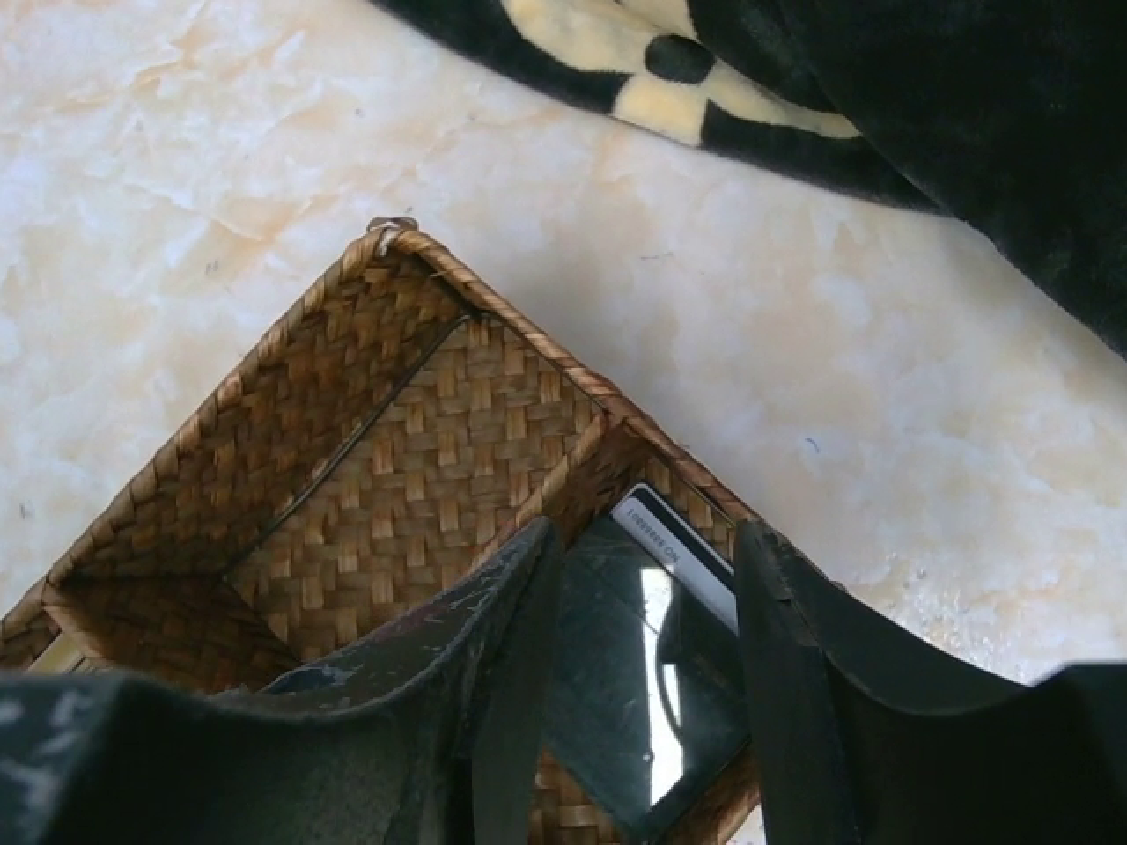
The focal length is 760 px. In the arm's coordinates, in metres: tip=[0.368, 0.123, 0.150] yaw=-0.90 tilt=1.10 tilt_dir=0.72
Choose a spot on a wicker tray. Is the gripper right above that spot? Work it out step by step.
Wicker tray: pixel (407, 426)
Where the gripper would land: (693, 563)
Error right in the picture ≈ -0.111 m
Error up in the picture ≈ 0.053 m
Picture right, in the arm's axes = (cos(yaw), sin(yaw)) = (cos(-0.90), sin(-0.90)) = (0.622, -0.783)
Picture up, in the arm's axes = (-sin(yaw), cos(yaw)) = (0.783, 0.622)
Move = error right × picture right + error up × picture up = -0.111 × (0.622, -0.783) + 0.053 × (0.783, 0.622) = (-0.028, 0.120) m
New position = tip + move = (0.368, 0.123) + (-0.028, 0.120) = (0.340, 0.243) m
Length of the move = √((-0.028)² + 0.120²) = 0.123 m
Lined up (within 0.02 m)? 0.123 ≥ 0.02, so no
